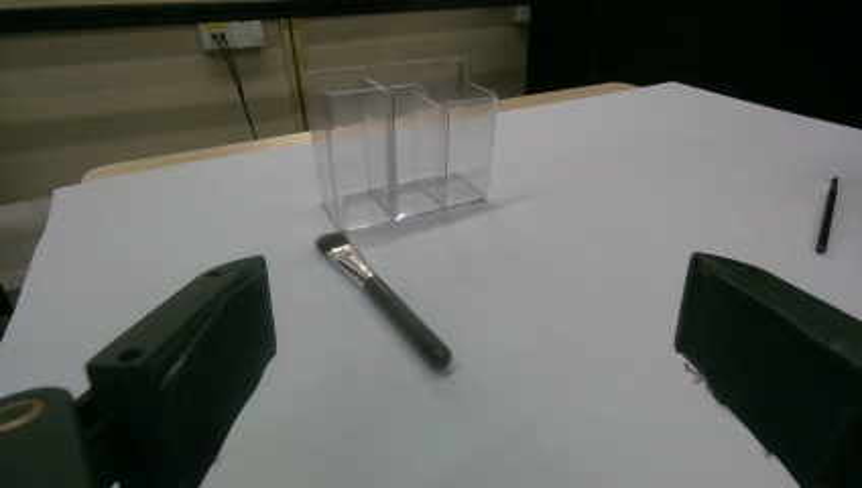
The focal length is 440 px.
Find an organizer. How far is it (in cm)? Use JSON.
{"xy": [403, 116], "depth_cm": 29.0}
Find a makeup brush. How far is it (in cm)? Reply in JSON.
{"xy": [334, 242], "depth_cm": 29.9}
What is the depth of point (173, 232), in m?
0.32
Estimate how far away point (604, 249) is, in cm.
30.8
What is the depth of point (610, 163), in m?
0.43
